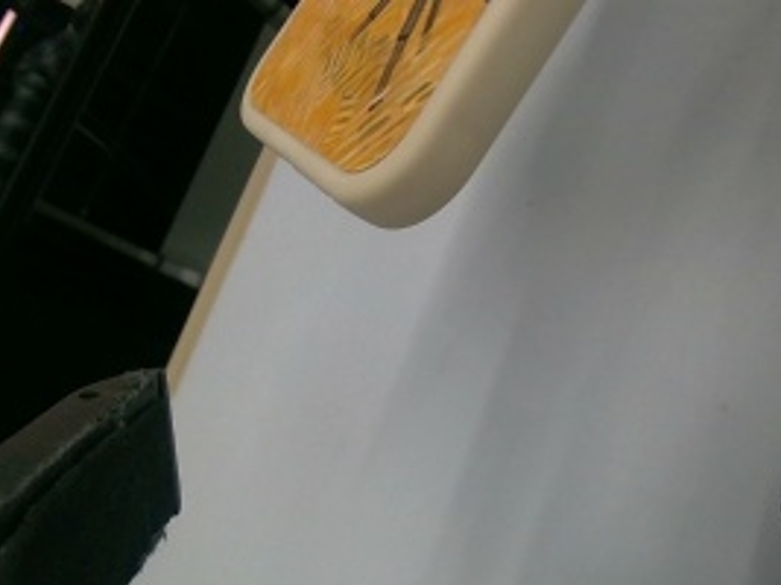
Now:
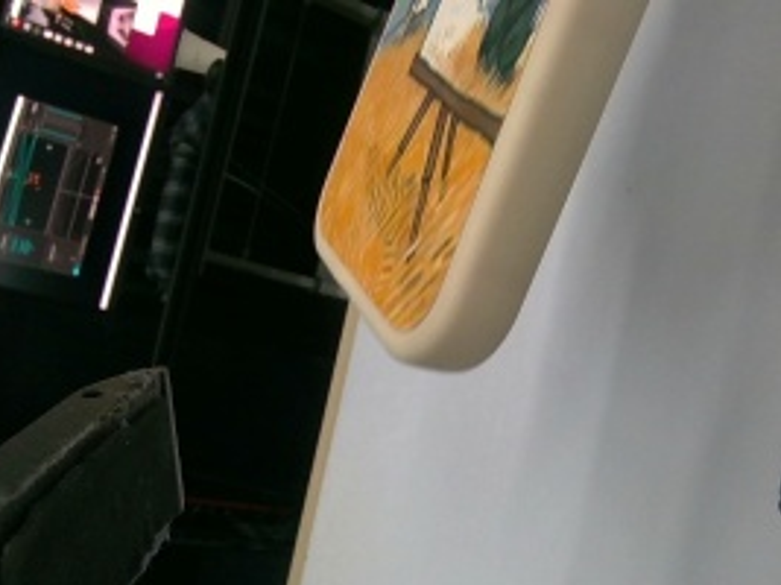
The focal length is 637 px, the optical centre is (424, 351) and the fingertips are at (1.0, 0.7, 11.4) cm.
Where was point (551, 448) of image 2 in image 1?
[413, 427]
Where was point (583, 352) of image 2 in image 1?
[456, 336]
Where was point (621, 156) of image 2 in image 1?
[522, 162]
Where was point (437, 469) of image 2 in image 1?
[285, 447]
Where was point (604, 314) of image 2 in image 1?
[482, 302]
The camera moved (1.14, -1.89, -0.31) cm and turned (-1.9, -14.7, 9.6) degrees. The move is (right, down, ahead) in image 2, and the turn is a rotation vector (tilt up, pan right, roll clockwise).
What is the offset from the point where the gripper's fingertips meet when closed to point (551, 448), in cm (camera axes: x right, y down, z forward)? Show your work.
Match in image 1: (413, 427)
Lens distortion: small
Without the rotation = (413, 427) rotated by (1.9, 14.7, -9.6) degrees = (590, 394)
Disparity in y = 394 − 448 = -54 px
Pixels from centre = 394 − 351 = 43 px
Depth = (focal length × move down − pixels from centre × move ahead) / disparity = (637 × (-1.89) − 43 × (-0.31)) / (-54) = (-1203.93 − (-13.33)) / (-54) = -1190.6 / (-54) = 22.0 cm
Right of the camera = (x − centre x) × depth / focal length = (551 − 424) × 22.0 / 637 = 4.4 cm
Down from the camera = (y − centre y) × depth / focal length = (448 − 351) × 22.0 / 637 = 3.4 cm
From the fingertips = (right, down, depth) − fingertips = (4.4, 3.4, 22.0) − (1.0, 0.7, 11.4) = (3.4, 2.7, 10.6) cm
Between the fingers? no
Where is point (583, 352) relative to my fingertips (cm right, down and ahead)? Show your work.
Match in image 1: (456, 336)
Lens distortion: small
Without the rotation = (456, 336) rotated by (1.9, 14.7, -9.6) degrees = (620, 294)
Disparity in y = 294 − 352 = -58 px
Pixels from centre = 294 − 351 = -57 px
Depth = (focal length × move down − pixels from centre × move ahead) / disparity = (637 × (-1.89) − (-57) × (-0.31)) / (-58) = (-1203.93 − 17.67) / (-58) = -1221.6 / (-58) = 21.1 cm
Right of the camera = (x − centre x) × depth / focal length = (583 − 424) × 21.1 / 637 = 5.3 cm
Down from the camera = (y − centre y) × depth / focal length = (352 − 351) × 21.1 / 637 = 0.0 cm
From the fingertips = (right, down, depth) − fingertips = (5.3, 0.0, 21.1) − (1.0, 0.7, 11.4) = (4.3, -0.7, 9.7) cm
Between the fingers? no
